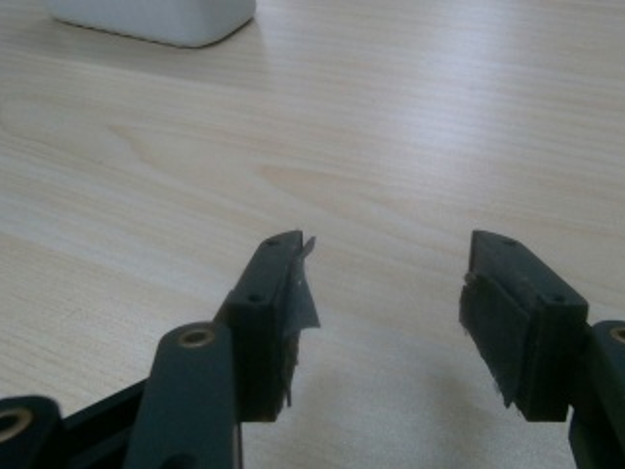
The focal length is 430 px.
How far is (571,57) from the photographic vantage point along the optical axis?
21.9 cm

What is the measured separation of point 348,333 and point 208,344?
69mm

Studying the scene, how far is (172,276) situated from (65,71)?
0.592 ft

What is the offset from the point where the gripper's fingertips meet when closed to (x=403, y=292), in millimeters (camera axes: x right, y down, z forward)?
(11, 12, 24)

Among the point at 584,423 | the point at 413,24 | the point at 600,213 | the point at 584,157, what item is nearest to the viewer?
the point at 584,423

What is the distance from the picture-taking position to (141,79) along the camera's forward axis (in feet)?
0.796

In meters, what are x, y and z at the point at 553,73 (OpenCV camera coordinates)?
(0.126, -0.084, 0.211)

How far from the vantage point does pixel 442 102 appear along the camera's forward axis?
202 mm

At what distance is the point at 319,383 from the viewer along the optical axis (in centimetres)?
11.9

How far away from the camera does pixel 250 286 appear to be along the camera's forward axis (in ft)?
0.252

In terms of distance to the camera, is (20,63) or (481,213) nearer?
(481,213)

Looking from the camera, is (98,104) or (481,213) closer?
(481,213)

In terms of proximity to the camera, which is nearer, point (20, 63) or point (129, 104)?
point (129, 104)

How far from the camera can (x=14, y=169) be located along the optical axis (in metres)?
0.199

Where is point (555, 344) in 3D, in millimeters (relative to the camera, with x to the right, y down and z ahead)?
(40, 18, 66)

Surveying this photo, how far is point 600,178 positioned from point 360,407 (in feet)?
0.426

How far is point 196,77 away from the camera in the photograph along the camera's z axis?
240mm

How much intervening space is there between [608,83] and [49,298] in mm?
261

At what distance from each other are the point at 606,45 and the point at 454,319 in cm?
20.5

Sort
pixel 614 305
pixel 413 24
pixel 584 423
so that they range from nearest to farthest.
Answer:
pixel 584 423 → pixel 614 305 → pixel 413 24

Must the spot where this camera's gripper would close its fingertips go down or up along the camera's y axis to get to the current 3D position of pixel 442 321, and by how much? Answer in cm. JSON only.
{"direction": "down", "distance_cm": 2.0}

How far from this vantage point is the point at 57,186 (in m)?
0.188

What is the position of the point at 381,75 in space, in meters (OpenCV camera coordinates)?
(0.037, -0.085, 0.225)

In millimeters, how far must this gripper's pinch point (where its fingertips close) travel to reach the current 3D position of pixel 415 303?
30

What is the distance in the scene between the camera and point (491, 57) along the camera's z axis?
0.227 meters

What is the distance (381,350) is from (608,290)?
75 mm

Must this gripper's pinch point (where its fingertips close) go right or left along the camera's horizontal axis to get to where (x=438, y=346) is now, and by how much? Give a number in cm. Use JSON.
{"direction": "right", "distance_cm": 1.9}
